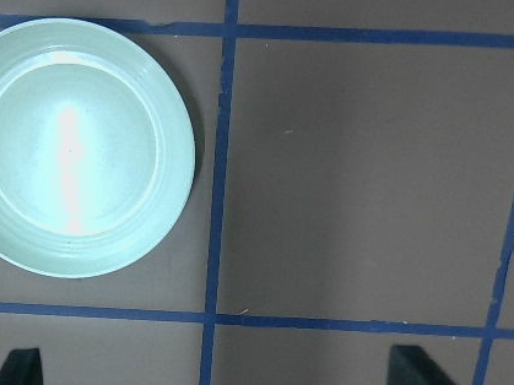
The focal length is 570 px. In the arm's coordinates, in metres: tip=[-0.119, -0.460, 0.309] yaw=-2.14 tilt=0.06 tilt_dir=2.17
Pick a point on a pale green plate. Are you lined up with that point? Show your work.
Pale green plate: pixel (65, 147)
Going straight down, the gripper lands at: (205, 166)
Gap right in the image ≈ -0.110 m
Gap up in the image ≈ 0.018 m
Image right, in the arm's axes = (cos(yaw), sin(yaw)) = (cos(-2.14), sin(-2.14)) = (-0.539, -0.842)
Image up, in the arm's axes = (-sin(yaw), cos(yaw)) = (0.842, -0.539)
Move = gap right × image right + gap up × image up = -0.110 × (-0.539, -0.842) + 0.018 × (0.842, -0.539) = (0.074, 0.083) m
Goal = tip + move = (-0.119, -0.460) + (0.074, 0.083) = (-0.045, -0.377) m
Length of the move = √(0.074² + 0.083²) = 0.111 m
Lined up (within 0.02 m)? 0.111 ≥ 0.02, so no
